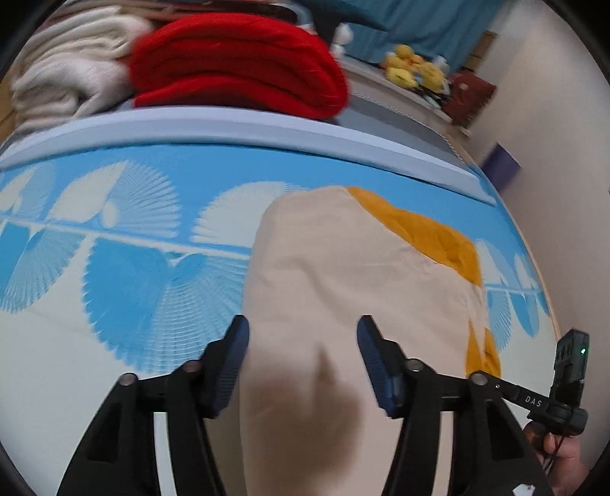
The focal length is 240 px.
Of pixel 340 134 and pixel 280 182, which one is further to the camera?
pixel 340 134

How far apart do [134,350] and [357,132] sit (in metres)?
0.66

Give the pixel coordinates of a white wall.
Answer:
(553, 152)

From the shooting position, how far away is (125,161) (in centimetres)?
29.3

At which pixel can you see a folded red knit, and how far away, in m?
[236, 65], 0.384 m

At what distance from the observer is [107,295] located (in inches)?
7.41

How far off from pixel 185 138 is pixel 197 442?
1.523 feet

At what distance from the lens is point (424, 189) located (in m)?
0.56

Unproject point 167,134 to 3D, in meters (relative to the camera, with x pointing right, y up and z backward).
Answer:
(-0.266, 0.242, -0.355)

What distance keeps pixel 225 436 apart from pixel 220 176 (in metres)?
0.35

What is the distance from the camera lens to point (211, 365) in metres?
0.07

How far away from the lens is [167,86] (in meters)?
0.38

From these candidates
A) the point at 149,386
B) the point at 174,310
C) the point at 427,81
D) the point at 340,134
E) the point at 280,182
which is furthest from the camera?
the point at 427,81

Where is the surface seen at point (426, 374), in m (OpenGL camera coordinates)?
(0.044, -0.042, -0.068)

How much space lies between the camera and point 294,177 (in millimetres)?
391

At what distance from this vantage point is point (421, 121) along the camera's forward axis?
0.97 meters

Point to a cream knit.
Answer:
(65, 76)

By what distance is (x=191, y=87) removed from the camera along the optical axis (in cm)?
40.1

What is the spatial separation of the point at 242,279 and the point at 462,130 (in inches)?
56.18

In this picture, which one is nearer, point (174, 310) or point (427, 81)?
point (174, 310)
